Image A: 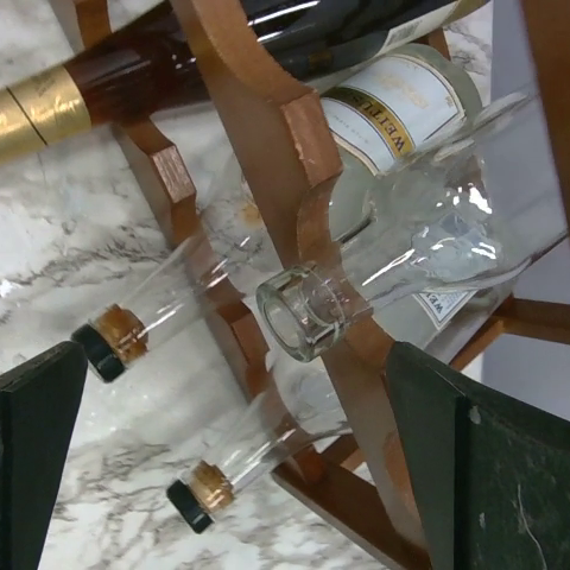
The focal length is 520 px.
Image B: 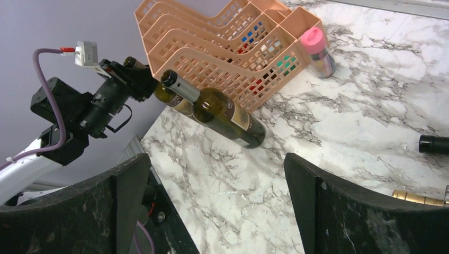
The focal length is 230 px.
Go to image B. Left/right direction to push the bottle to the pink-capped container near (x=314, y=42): right.
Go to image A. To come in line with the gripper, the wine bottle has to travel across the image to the right.
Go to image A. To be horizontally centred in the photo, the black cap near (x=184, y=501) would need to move right.
